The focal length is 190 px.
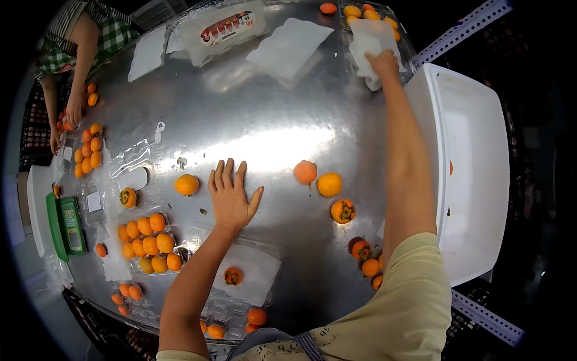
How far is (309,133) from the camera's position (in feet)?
1.336

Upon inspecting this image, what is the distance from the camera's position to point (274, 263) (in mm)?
384

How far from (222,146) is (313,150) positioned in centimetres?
20.8

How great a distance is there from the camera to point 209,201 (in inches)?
15.69

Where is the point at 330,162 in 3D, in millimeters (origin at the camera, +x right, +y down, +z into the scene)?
(101, -37, 412)

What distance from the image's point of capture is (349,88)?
41.3 cm

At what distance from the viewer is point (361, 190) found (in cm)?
41.5

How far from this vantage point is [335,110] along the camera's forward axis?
410mm

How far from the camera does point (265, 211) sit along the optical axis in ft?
1.345

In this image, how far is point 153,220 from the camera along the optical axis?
0.357 metres

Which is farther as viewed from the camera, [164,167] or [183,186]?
[164,167]

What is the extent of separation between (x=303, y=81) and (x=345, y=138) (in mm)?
169

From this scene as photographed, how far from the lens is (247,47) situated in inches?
16.13

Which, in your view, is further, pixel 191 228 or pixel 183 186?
pixel 191 228

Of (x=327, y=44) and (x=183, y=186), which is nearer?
(x=183, y=186)

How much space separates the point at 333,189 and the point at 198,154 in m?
0.315

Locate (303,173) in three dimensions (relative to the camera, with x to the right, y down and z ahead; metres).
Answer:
(0.035, -0.012, 0.373)

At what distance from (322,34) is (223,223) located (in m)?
0.505

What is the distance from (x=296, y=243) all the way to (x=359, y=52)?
515 mm

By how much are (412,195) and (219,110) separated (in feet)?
1.402

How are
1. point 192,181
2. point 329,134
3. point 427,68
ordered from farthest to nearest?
point 329,134 → point 192,181 → point 427,68

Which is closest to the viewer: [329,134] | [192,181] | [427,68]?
[427,68]

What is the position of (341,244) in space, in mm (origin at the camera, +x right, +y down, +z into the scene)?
(135, 157, 414)
